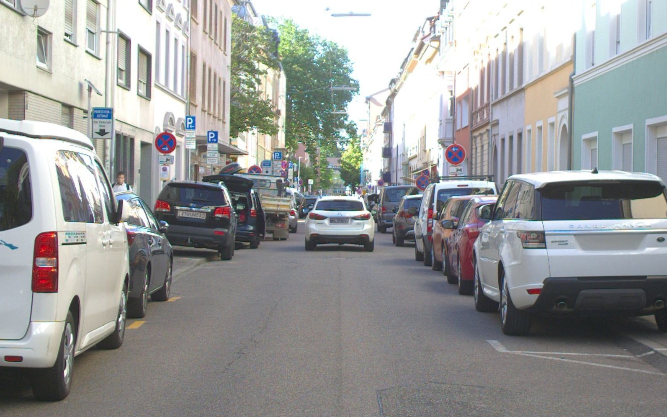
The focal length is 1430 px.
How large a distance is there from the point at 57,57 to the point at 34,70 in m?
3.14

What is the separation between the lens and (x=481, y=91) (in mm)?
65192

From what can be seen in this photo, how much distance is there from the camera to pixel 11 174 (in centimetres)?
967

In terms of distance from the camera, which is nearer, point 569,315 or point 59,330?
point 59,330

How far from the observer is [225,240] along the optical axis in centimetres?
3122

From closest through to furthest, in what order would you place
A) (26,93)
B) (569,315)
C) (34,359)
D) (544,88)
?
(34,359), (569,315), (26,93), (544,88)

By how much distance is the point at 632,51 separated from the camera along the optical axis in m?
29.7

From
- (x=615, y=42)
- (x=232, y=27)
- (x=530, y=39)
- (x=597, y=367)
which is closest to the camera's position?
(x=597, y=367)

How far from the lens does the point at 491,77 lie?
5998cm

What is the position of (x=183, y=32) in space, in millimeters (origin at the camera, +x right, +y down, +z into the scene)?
(-5418, -6322, 51829)

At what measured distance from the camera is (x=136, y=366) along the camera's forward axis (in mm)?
12259

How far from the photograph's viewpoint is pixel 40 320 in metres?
9.63

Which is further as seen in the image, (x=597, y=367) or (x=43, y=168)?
(x=597, y=367)

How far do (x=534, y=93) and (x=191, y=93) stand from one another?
46.4 feet

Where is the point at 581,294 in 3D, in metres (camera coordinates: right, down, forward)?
(2.47, 0.86, 14.28)

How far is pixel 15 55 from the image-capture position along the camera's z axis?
85.2 ft

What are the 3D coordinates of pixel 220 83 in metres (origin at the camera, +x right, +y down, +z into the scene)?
(-5.15, -5.64, 65.38)

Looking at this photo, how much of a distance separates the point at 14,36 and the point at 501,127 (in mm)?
31665

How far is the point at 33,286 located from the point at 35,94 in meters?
19.2

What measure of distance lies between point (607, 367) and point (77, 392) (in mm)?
4853

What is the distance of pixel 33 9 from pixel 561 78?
57.0ft

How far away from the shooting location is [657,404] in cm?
1049

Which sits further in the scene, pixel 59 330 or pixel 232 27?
pixel 232 27
